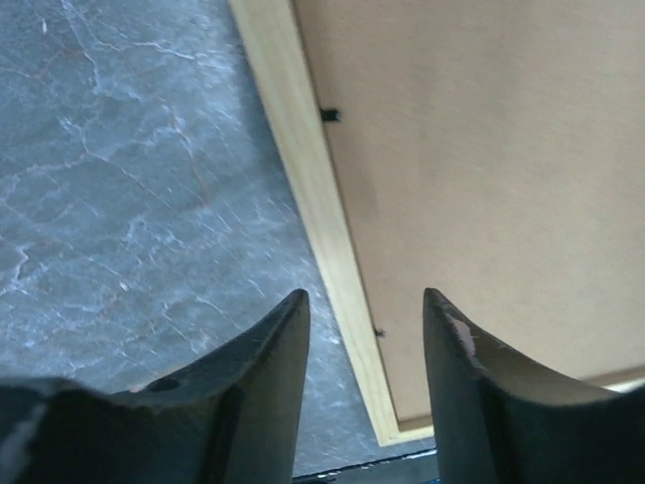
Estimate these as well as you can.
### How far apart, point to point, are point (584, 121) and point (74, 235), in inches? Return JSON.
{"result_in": 8.0}

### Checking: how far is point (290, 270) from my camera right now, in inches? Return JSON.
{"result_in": 7.9}

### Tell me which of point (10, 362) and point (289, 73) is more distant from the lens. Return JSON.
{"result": "point (10, 362)"}

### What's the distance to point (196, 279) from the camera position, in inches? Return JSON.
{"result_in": 7.9}

